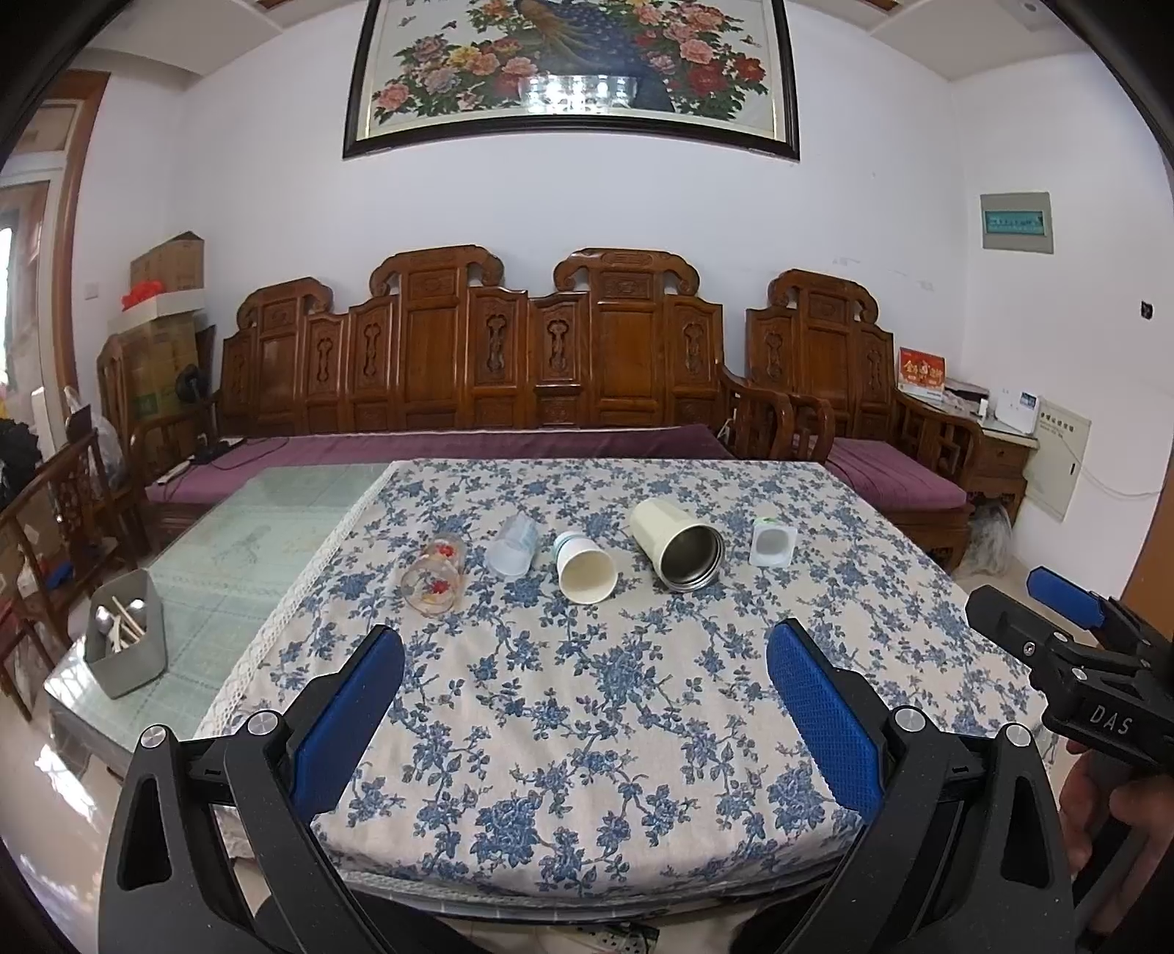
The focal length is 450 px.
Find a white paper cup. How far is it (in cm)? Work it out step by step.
Pixel: (584, 567)
Edge pixels: (556, 571), (614, 561)
Size in the image = √((614 - 556)² + (571 - 561)²) = 59 px
True size ≈ 6.9 cm
Distance from the camera = focal length × true size / size in the image = 450 × 6.9 / 59 = 52.6 cm
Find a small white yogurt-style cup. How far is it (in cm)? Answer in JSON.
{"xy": [771, 541], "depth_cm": 59.2}
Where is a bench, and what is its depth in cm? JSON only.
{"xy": [563, 445], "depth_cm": 138.5}
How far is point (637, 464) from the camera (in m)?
0.94
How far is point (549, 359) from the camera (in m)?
1.53
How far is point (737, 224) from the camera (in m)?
1.41
